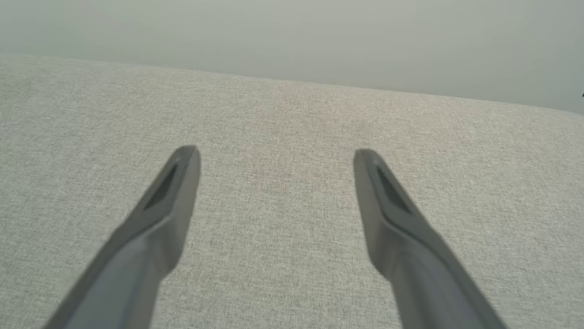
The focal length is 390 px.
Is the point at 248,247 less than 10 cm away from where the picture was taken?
nope
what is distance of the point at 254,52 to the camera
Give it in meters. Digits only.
0.670
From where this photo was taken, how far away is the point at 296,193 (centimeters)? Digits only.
30.1
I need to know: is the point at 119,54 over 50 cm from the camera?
yep
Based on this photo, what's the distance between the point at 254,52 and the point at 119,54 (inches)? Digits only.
10.5
